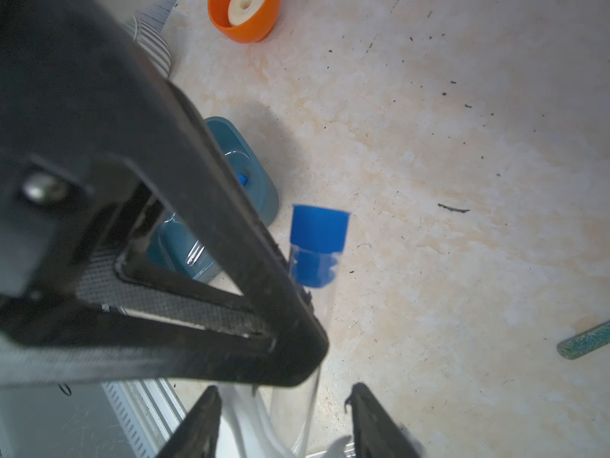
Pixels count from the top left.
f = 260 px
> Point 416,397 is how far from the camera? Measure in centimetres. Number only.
27.5
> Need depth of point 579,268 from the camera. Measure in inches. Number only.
9.8
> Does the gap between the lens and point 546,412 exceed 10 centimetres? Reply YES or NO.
YES
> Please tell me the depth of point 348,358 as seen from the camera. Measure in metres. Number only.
0.302
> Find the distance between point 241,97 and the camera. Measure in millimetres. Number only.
405
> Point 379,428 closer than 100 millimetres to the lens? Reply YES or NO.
YES
